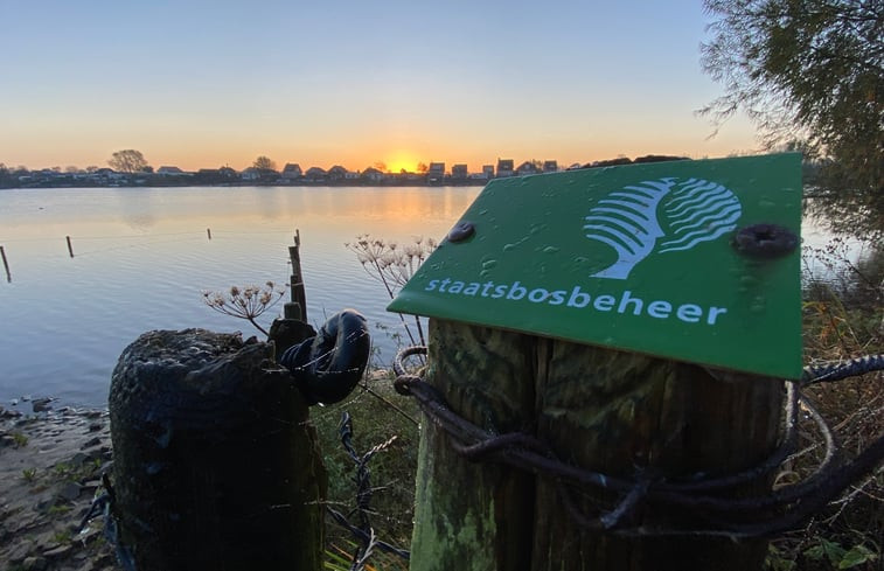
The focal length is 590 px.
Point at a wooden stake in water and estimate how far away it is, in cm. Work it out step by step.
Location: (297, 284)
Edge pixels: (296, 230), (298, 319)
Size in the image = sqrt((298 - 296)**2 + (319 - 230)**2) = 89 px
True size ~ 45.9 cm
Depth = focal length * true size / size in the image = 590 * 45.9 / 89 = 304.3 cm
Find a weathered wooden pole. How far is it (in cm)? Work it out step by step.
Location: (460, 485)
Edge pixels: (467, 569), (481, 328)
Size in the image = sqrt((481 - 467)**2 + (569 - 328)**2) = 241 px
True size ~ 12.8 cm
Depth = focal length * true size / size in the image = 590 * 12.8 / 241 = 31.3 cm
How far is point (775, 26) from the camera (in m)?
2.90
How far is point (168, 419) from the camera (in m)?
0.39
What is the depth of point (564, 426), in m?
0.28
